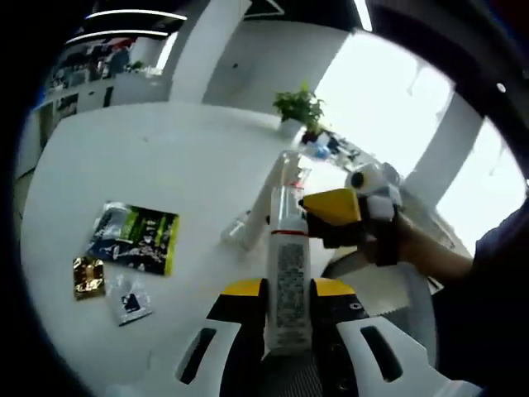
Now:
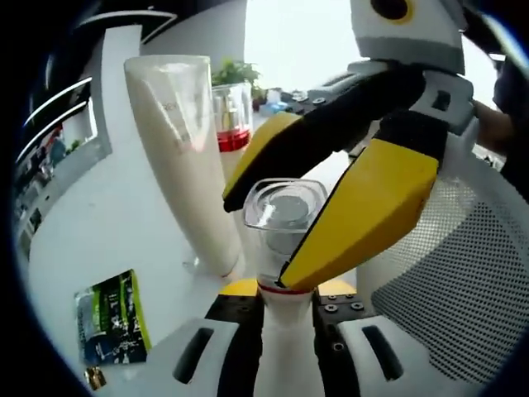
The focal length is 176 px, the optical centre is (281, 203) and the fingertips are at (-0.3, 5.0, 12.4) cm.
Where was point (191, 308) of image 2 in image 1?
[214, 264]
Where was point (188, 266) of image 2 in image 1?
[223, 233]
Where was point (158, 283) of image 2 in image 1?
[197, 234]
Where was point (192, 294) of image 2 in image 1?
[218, 253]
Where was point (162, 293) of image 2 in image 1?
[198, 242]
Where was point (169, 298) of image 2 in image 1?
[202, 247]
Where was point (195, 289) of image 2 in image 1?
[222, 252]
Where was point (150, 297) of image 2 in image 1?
[188, 240]
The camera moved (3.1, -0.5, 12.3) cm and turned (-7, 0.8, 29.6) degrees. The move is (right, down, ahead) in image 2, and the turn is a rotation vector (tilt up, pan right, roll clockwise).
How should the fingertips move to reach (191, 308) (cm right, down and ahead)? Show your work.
Match in image 1: (214, 264)
Lens distortion: too large to triangulate
Depth by eye: about 13.2 cm
Right of the camera: about -8.8 cm
Down from the camera: about 10.2 cm
Offset = (right, down, depth) - fingertips = (-8.8, 10.2, 13.2) - (-0.3, 5.0, 12.4) = (-8.5, 5.2, 0.8) cm
Is that point where the fingertips would close? no
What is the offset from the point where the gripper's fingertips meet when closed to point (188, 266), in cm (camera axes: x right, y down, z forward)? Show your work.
Match in image 1: (223, 233)
Lens distortion: too large to triangulate
Depth by eye: about 16.9 cm
Right of the camera: about -10.6 cm
Down from the camera: about 7.1 cm
Offset = (right, down, depth) - fingertips = (-10.6, 7.1, 16.9) - (-0.3, 5.0, 12.4) = (-10.3, 2.1, 4.5) cm
Is that point where the fingertips would close? no
